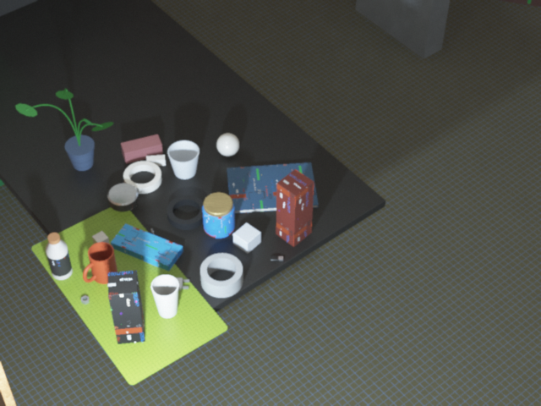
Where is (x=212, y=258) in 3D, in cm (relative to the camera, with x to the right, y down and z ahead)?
(-15.2, 14.5, 259.6)

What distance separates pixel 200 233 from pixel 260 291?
0.80 meters

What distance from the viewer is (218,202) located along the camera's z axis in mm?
2656

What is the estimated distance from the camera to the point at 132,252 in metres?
2.64

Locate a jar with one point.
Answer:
(218, 215)

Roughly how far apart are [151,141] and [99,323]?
0.62 metres

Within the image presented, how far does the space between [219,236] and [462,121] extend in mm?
1697

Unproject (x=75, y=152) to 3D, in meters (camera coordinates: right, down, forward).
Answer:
(-0.555, -0.143, 2.817)

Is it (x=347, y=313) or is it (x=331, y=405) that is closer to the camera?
(x=331, y=405)

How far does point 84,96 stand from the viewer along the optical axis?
10.140ft

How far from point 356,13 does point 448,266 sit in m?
1.49

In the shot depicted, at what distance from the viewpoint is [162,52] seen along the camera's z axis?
127.28 inches

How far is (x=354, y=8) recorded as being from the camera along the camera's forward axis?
4556 millimetres

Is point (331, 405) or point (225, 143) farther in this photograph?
point (331, 405)

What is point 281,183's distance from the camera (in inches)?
100.79

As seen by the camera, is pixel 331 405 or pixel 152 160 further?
pixel 331 405

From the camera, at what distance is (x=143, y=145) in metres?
2.88

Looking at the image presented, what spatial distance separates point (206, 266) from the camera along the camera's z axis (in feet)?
8.45

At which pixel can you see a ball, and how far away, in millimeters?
[227,145], 2867 millimeters
